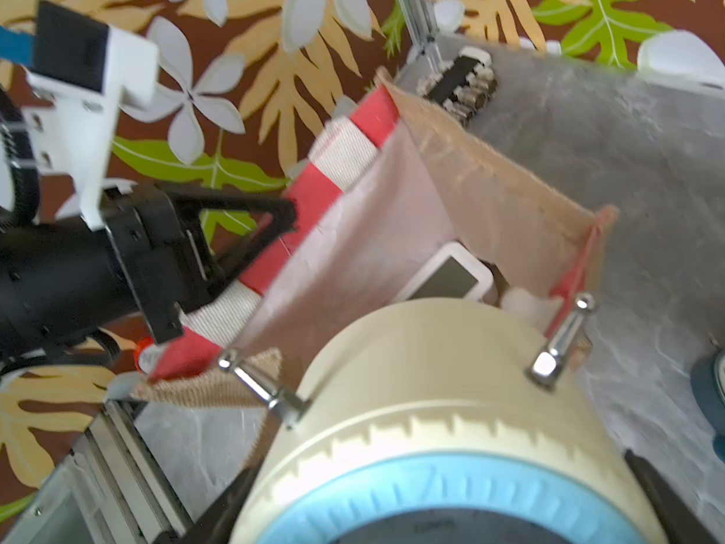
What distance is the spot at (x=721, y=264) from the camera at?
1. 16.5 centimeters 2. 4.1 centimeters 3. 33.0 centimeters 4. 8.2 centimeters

3. 33.0 centimeters

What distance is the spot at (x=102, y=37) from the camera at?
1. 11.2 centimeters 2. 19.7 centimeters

2. 19.7 centimeters

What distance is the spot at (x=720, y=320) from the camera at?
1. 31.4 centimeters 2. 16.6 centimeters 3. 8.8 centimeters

1. 31.4 centimeters

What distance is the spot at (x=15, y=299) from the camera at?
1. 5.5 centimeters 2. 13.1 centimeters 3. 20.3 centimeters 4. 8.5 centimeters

3. 20.3 centimeters

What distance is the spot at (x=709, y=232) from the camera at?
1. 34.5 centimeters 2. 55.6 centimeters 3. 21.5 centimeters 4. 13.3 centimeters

1. 34.5 centimeters

